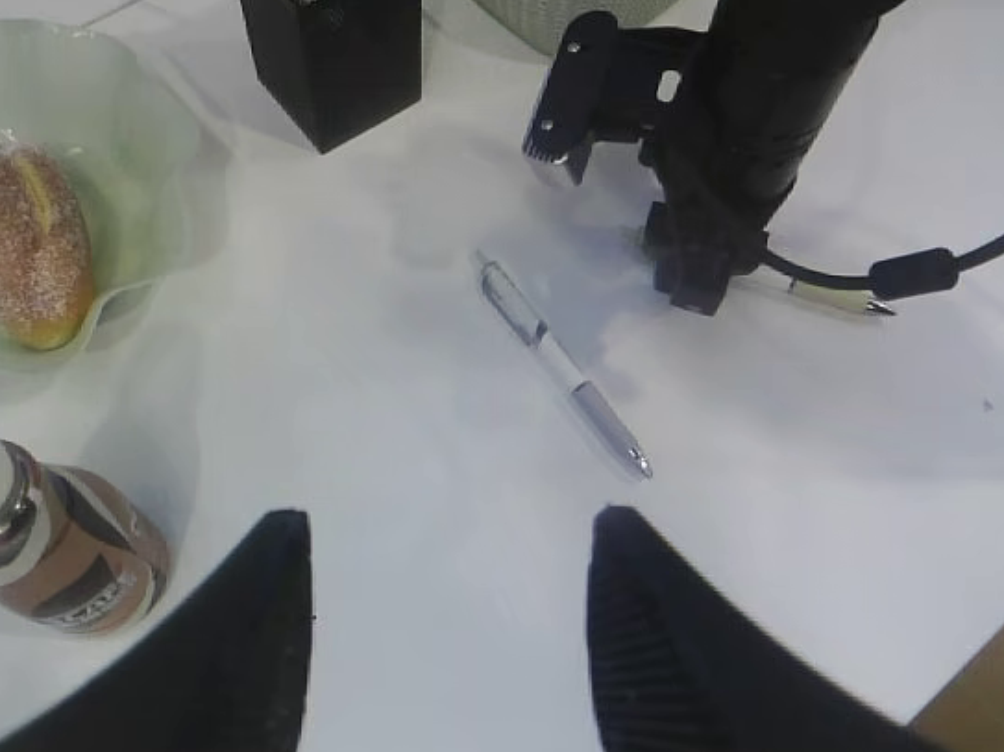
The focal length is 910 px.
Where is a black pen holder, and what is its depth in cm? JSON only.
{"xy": [335, 58], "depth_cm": 47.4}
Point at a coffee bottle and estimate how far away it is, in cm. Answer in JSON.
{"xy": [48, 534], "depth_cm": 31.2}
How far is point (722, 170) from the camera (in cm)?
36.1
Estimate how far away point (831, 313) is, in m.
0.484
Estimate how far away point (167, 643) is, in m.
0.084
